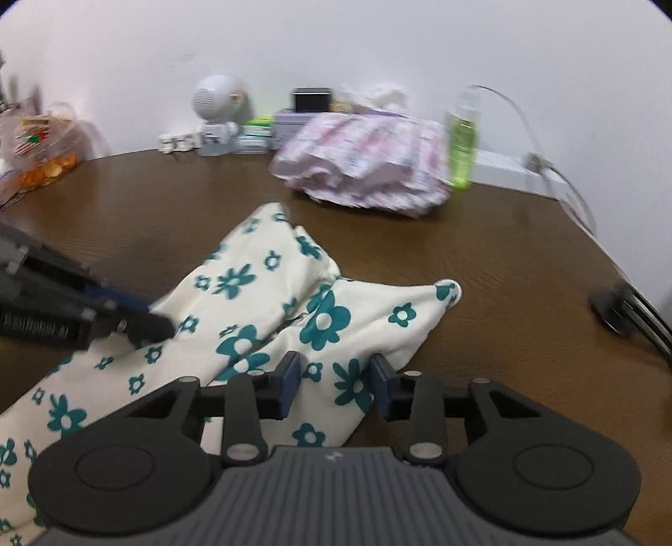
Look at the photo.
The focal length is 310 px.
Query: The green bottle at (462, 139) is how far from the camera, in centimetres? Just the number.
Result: 32.5
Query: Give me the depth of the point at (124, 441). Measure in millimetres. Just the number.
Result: 50
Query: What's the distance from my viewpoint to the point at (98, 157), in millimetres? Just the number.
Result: 555
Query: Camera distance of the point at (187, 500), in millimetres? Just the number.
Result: 39
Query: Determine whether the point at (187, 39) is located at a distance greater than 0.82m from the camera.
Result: no
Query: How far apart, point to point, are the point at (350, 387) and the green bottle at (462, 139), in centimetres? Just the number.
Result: 32.1
